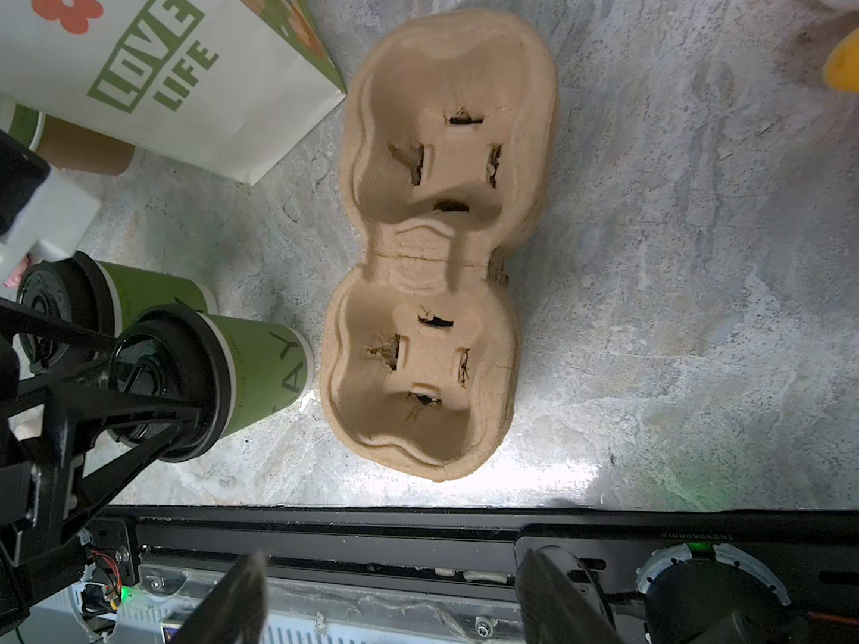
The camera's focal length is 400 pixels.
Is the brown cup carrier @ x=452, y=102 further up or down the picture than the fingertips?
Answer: up
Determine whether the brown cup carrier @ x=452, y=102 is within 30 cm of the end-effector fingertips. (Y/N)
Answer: Y
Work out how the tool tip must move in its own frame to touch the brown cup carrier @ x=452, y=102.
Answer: 3.7 cm right, 10.0 cm up, 19.4 cm forward
